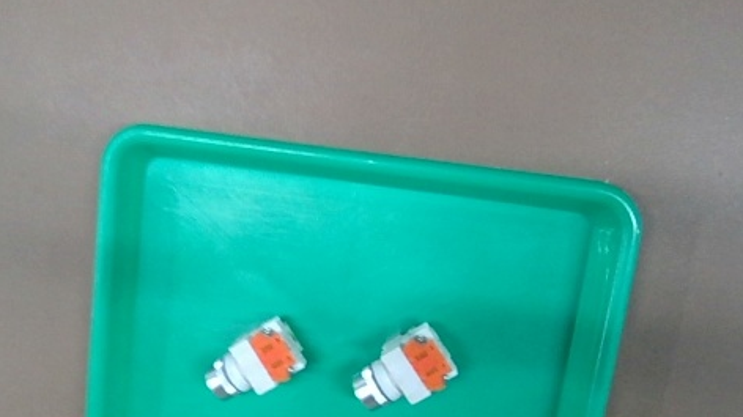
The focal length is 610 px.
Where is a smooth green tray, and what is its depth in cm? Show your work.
Pixel: (340, 200)
Opposite edges: (92, 314), (612, 378)
Apparent span = sqrt((612 - 92)^2 + (378 - 314)^2) = 524 px
True span: about 34.0 cm
Depth = focal length * true span / apparent span = 610 * 34.0 / 524 = 39.6 cm
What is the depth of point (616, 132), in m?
0.374
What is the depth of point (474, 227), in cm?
39.4
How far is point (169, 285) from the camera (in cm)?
42.9
